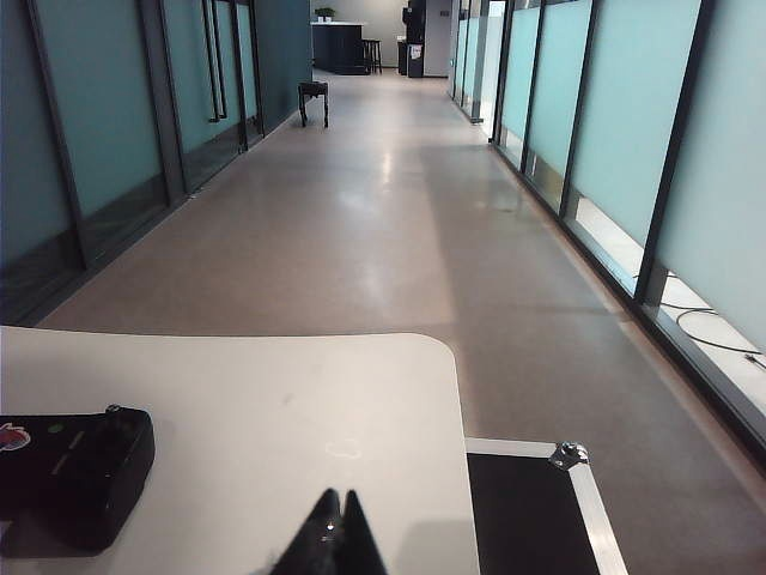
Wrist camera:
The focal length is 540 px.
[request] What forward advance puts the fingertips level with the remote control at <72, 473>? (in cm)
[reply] 18.2
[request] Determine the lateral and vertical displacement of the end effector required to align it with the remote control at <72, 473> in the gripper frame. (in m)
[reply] 0.210 left, 0.220 down
